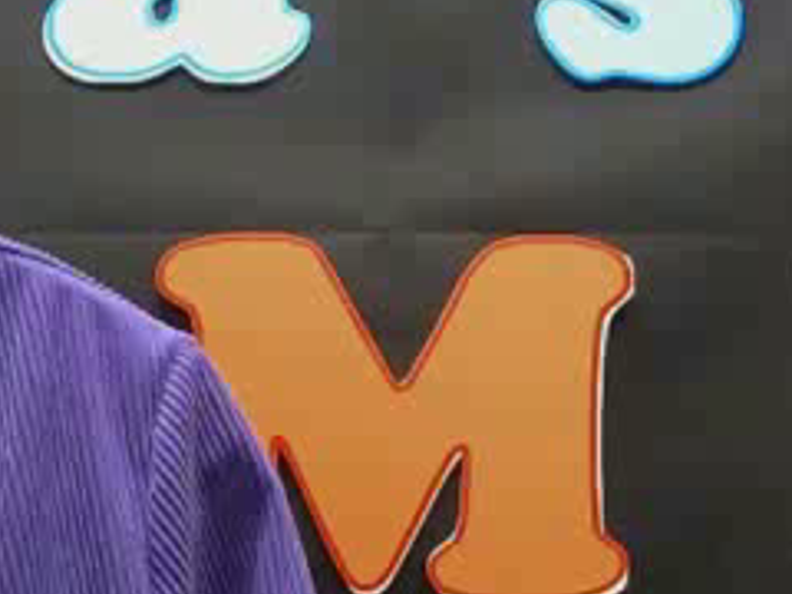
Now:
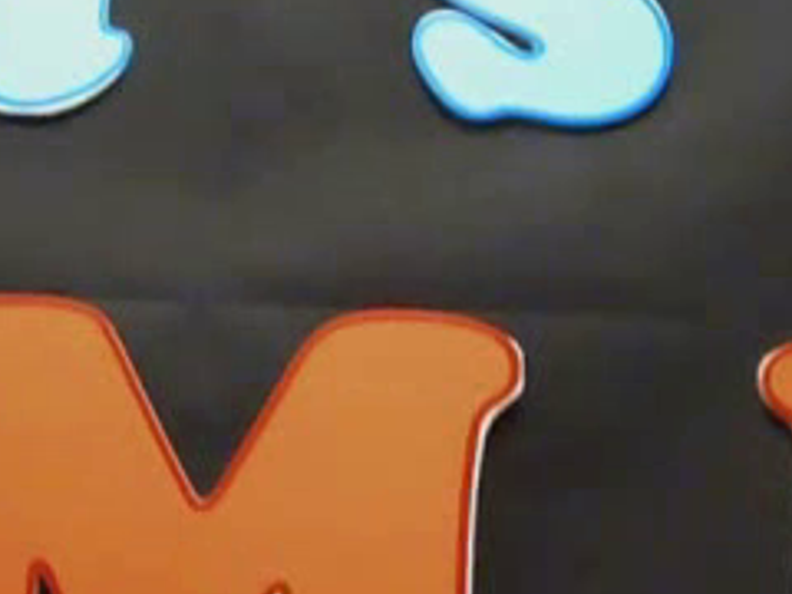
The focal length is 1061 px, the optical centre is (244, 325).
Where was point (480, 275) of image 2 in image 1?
[598, 205]
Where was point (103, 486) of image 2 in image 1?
[325, 376]
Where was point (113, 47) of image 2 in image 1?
[296, 27]
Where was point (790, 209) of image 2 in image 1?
out of view
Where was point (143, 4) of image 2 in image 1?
out of view
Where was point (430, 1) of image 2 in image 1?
out of view
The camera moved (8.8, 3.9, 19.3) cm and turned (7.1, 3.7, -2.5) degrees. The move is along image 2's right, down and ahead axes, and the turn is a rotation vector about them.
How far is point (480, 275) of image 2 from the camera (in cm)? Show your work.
In image 1: (598, 205)
Lens distortion: too large to triangulate
Estimated depth ≈ 63.6 cm
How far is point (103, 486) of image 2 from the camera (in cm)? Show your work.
In image 1: (325, 376)
Lens distortion: too large to triangulate
Estimated depth ≈ 61.4 cm
